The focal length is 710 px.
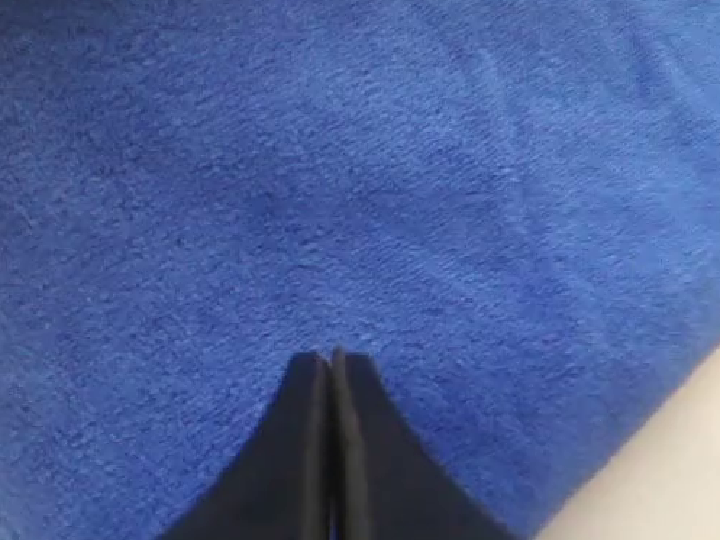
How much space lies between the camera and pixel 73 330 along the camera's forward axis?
0.152m

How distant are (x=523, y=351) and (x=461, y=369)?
17mm

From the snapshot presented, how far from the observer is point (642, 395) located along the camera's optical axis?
18.4cm

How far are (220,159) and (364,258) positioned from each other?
1.64 inches

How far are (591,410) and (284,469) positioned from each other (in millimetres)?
115

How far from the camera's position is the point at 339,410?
9.7cm

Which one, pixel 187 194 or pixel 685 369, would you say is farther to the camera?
pixel 685 369

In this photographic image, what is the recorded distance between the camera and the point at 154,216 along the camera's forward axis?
16.2 cm

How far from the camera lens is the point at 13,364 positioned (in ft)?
0.483

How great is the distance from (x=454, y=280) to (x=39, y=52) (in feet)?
0.367

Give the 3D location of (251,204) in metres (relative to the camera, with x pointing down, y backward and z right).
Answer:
(-0.015, -0.167, -0.026)

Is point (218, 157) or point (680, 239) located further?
point (680, 239)

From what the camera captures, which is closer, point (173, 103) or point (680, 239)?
point (173, 103)

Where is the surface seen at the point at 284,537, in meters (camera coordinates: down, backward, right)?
(0.025, -0.069, -0.007)

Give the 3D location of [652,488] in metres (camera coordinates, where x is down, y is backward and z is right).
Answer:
(0.052, -0.183, 0.070)

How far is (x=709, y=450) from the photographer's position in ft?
0.624

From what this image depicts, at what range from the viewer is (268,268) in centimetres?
16.5

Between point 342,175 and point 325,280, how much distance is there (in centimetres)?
2.6

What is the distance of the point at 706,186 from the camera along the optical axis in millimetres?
202

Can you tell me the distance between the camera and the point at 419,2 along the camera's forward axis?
0.620 ft
